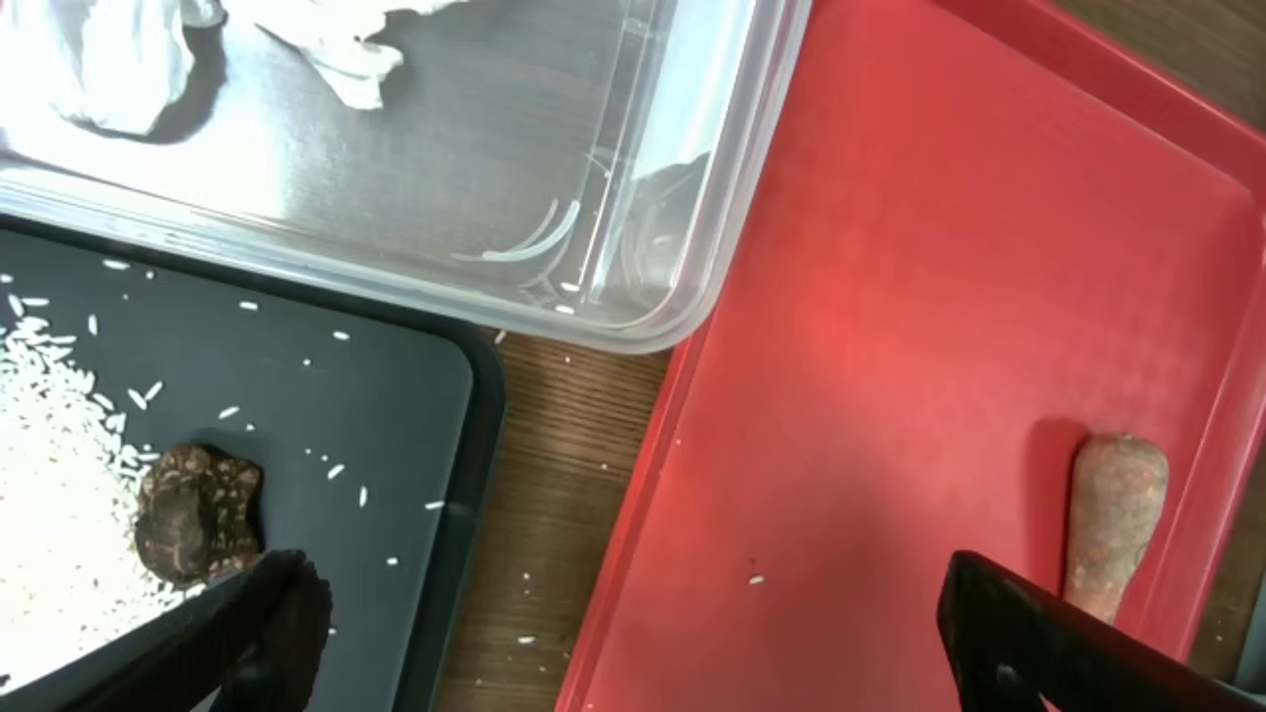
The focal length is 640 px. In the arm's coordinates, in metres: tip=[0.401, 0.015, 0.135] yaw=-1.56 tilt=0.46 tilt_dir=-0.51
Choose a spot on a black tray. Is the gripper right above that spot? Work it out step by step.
Black tray: pixel (392, 406)
Spot straight below the gripper: (535, 427)
Error right in the picture ≈ -0.049 m
Error up in the picture ≈ 0.010 m
Picture right, in the arm's axes = (cos(yaw), sin(yaw)) = (cos(-1.56), sin(-1.56)) = (0.011, -1.000)
Picture up, in the arm's axes = (-sin(yaw), cos(yaw)) = (1.000, 0.011)
Move = error right * picture right + error up * picture up = -0.049 * (0.011, -1.000) + 0.010 * (1.000, 0.011) = (0.009, 0.049) m
Target = tip + move = (0.401, 0.015) + (0.009, 0.049) = (0.410, 0.064) m
Length of the move = sqrt(0.009^2 + 0.049^2) = 0.050 m
Lined up (within 0.02 m)? 0.050 >= 0.02, so no
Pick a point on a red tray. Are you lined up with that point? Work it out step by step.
Red tray: pixel (995, 289)
Spot straight below the gripper: (535, 427)
Error right in the picture ≈ 0.198 m
Error up in the picture ≈ 0.055 m
Picture right, in the arm's axes = (cos(yaw), sin(yaw)) = (cos(-1.56), sin(-1.56)) = (0.011, -1.000)
Picture up, in the arm's axes = (-sin(yaw), cos(yaw)) = (1.000, 0.011)
Move = error right * picture right + error up * picture up = 0.198 * (0.011, -1.000) + 0.055 * (1.000, 0.011) = (0.057, -0.197) m
Target = tip + move = (0.401, 0.015) + (0.057, -0.197) = (0.458, -0.182) m
Length of the move = sqrt(0.057^2 + (-0.197)^2) = 0.205 m
Lined up (within 0.02 m)? 0.205 >= 0.02, so no
